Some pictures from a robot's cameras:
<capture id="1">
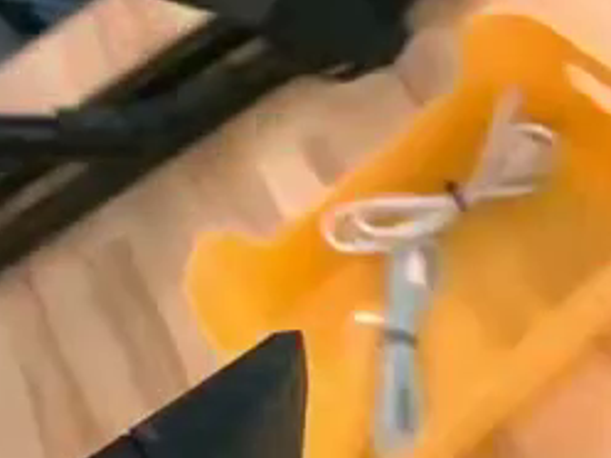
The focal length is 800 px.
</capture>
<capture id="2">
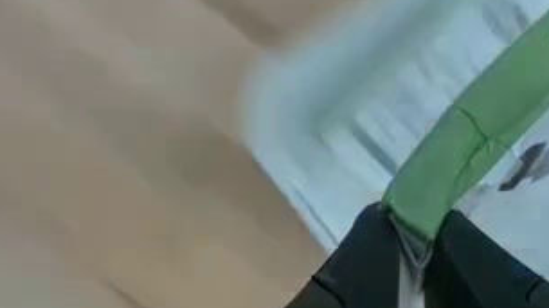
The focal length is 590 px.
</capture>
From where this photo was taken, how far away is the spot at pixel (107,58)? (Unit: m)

0.277 meters

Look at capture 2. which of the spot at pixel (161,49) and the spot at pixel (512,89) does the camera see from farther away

the spot at pixel (161,49)

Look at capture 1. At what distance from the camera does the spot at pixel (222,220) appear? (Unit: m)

0.479 meters

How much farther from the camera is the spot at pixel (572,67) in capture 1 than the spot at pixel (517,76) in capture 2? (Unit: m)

0.265 meters

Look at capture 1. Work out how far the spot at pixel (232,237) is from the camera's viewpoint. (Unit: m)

0.386 meters

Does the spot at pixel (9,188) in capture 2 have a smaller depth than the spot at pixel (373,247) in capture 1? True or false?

true

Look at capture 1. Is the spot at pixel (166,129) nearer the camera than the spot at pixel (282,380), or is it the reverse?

the spot at pixel (282,380)

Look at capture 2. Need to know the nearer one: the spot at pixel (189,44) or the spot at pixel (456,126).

the spot at pixel (456,126)

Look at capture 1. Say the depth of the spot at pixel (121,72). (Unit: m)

0.562 meters

